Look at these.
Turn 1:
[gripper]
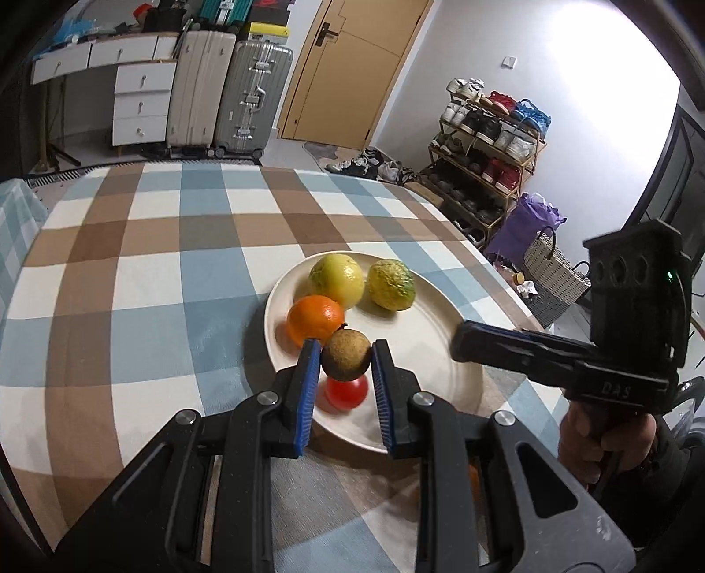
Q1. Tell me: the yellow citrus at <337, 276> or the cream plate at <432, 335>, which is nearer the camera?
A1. yellow citrus

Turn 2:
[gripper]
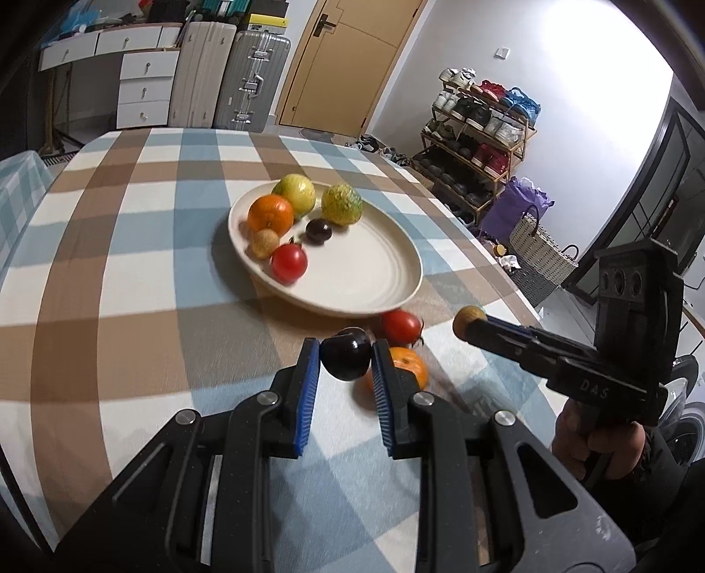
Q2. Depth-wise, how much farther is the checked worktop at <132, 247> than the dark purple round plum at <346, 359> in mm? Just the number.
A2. 72

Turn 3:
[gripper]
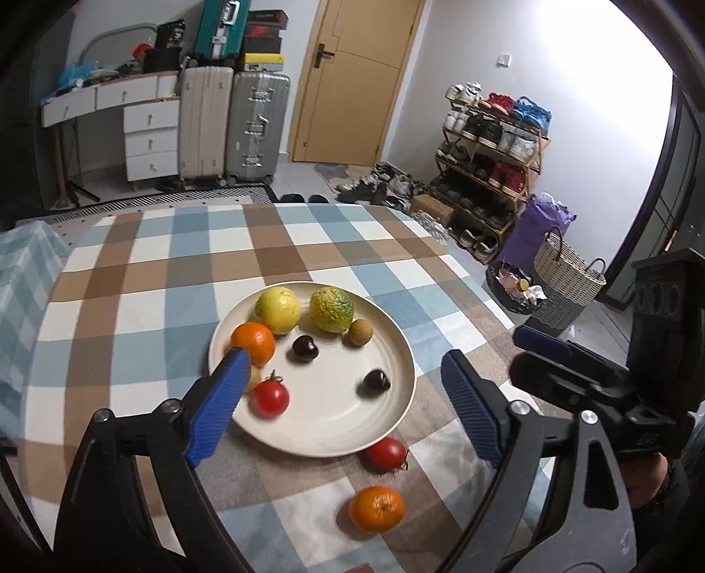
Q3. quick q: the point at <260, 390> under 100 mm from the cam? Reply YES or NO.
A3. NO

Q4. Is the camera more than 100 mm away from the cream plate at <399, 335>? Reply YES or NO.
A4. YES

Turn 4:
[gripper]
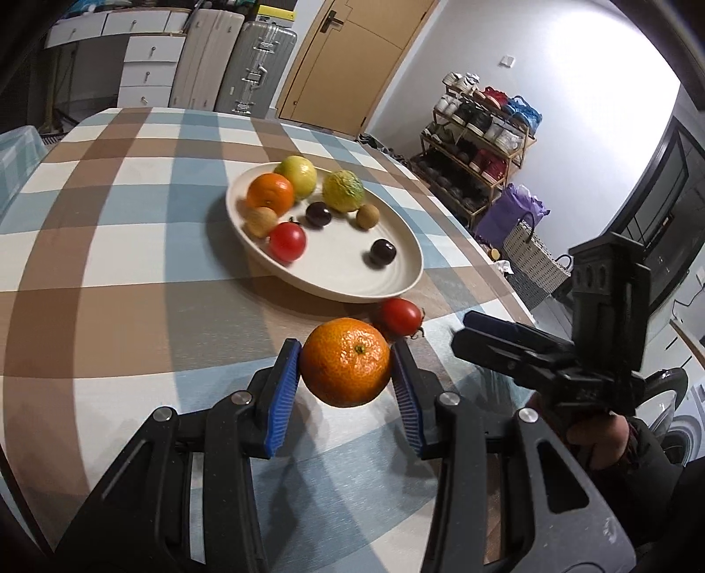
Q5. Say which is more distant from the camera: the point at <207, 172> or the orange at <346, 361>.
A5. point at <207, 172>

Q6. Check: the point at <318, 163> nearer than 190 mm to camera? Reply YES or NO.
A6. NO

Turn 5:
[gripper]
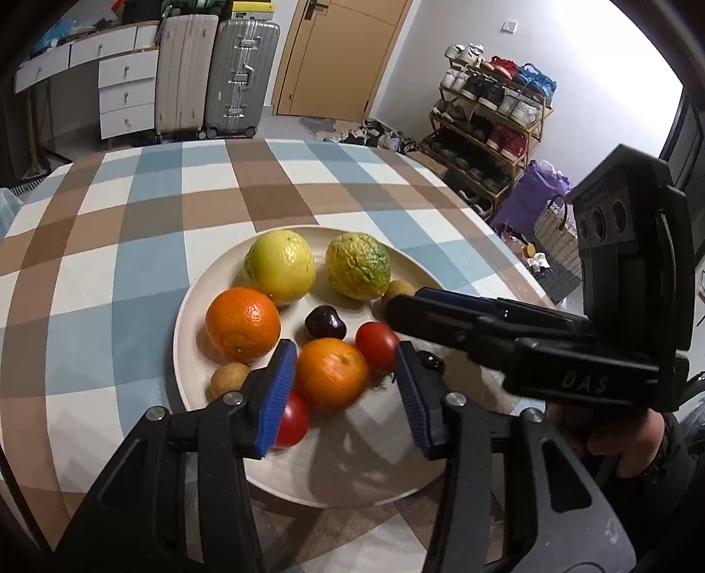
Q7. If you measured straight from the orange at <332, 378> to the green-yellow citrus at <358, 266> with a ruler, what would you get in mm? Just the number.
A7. 81

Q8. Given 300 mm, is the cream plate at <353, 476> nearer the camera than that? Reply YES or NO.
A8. YES

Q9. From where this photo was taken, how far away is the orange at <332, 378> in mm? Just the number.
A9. 122

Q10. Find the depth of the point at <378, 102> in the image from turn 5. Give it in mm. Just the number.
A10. 2301

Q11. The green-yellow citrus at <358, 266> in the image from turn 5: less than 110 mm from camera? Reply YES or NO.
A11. NO

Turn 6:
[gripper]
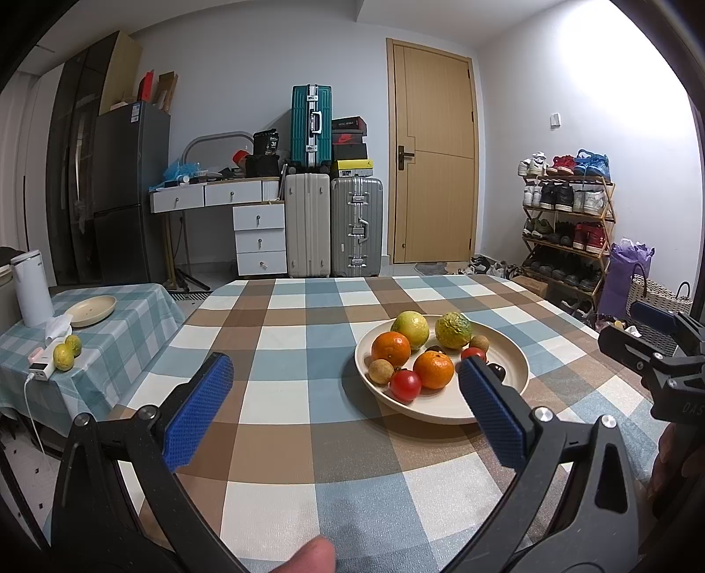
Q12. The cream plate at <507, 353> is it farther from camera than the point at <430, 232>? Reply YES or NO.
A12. NO

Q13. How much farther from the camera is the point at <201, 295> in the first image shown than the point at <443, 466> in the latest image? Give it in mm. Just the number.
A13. 44

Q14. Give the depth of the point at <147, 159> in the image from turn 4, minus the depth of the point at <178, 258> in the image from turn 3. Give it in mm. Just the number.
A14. -102

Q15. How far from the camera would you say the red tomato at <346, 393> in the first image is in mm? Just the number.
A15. 161

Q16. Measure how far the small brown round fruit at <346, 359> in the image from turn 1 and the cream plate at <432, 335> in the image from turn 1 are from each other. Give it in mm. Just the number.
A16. 169

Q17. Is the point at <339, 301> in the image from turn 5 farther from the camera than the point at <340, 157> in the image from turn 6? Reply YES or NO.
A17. NO

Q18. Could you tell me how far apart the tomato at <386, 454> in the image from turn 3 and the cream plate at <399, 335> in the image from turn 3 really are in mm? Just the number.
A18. 134

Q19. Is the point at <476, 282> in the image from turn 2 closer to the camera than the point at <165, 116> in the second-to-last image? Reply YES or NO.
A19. YES

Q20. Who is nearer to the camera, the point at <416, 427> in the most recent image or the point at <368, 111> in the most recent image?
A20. point at <416, 427> in the most recent image

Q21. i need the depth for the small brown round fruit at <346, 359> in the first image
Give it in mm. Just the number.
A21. 120

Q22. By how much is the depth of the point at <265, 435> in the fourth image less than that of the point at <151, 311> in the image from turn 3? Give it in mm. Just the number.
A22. 188

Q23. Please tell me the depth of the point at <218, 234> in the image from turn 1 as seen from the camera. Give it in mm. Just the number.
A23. 268

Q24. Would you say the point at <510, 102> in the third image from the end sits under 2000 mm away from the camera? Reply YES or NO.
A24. YES

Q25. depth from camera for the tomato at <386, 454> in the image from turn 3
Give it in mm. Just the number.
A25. 184

